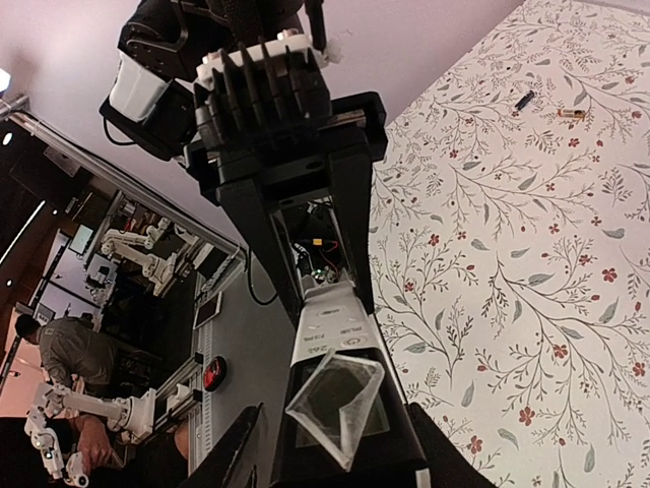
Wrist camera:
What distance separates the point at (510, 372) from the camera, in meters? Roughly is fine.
Depth: 0.31 meters.
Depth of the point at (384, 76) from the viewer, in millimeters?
The depth is 704 millimeters.
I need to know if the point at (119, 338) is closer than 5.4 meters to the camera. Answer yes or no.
yes
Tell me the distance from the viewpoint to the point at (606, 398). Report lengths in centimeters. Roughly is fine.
About 23 centimeters.
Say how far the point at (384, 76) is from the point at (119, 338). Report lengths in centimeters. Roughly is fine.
It's about 370 centimeters.
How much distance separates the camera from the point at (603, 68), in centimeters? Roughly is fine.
It's 37 centimeters away.
